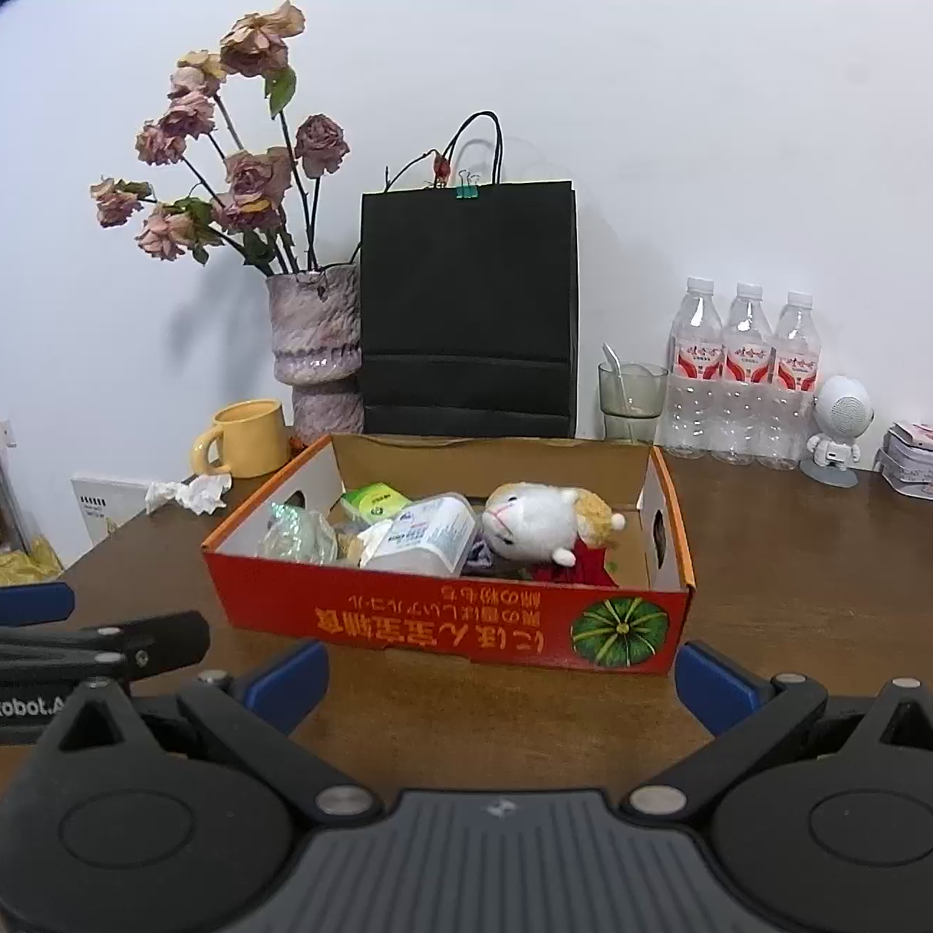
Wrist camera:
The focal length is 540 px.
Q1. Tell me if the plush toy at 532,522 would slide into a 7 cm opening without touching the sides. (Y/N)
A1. Y

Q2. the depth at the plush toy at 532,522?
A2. 34.3 cm

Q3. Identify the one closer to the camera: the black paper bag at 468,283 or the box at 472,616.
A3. The box

